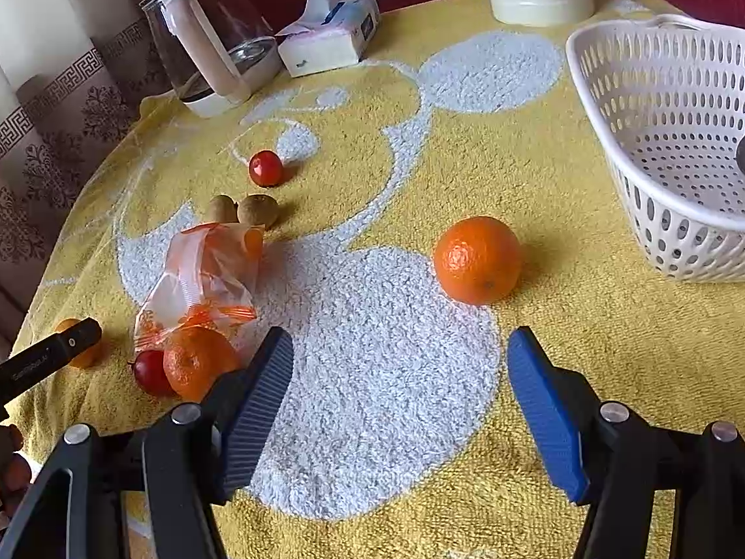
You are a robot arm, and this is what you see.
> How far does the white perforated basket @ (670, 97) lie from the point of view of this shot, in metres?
0.199 metres
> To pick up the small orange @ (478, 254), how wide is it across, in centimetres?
3.8 centimetres
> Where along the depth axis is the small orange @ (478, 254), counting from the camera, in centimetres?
16.0 centimetres
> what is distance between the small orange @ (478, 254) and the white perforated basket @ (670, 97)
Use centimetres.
17.2 centimetres
